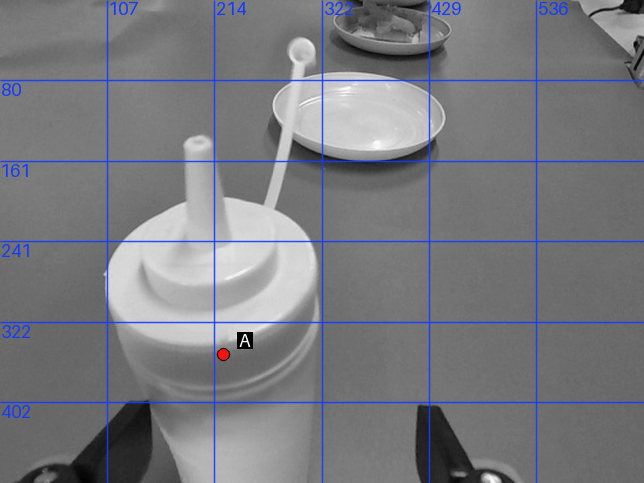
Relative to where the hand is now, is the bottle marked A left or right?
Left
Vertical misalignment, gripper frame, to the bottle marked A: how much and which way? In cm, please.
Up: 4 centimeters
